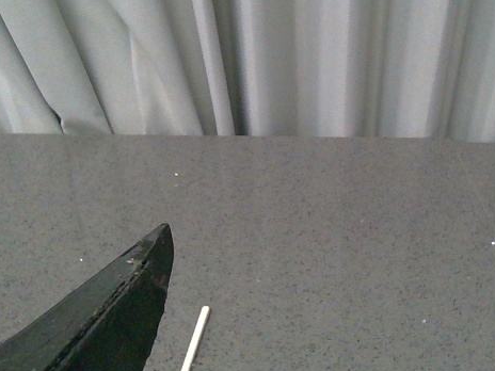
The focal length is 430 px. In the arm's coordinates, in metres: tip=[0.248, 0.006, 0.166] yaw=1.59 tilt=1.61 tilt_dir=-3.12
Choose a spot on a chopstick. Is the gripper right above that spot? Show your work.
Chopstick: at (192, 352)
Going straight down, the gripper lands: below the image
Offset right in the image ≈ -0.115 m
Offset up in the image ≈ 0.161 m
Image right, in the arm's axes = (cos(yaw), sin(yaw)) = (cos(1.59), sin(1.59)) = (-0.019, 1.000)
Image up, in the arm's axes = (-sin(yaw), cos(yaw)) = (-1.000, -0.019)
Move = offset right × image right + offset up × image up = -0.115 × (-0.019, 1.000) + 0.161 × (-1.000, -0.019) = (-0.159, -0.118) m
Goal = tip + move = (0.248, 0.006) + (-0.159, -0.118) = (0.089, -0.112) m
Length of the move = √((-0.159)² + (-0.118)²) = 0.198 m
Lined up (within 0.02 m)? 0.198 ≥ 0.02, so no
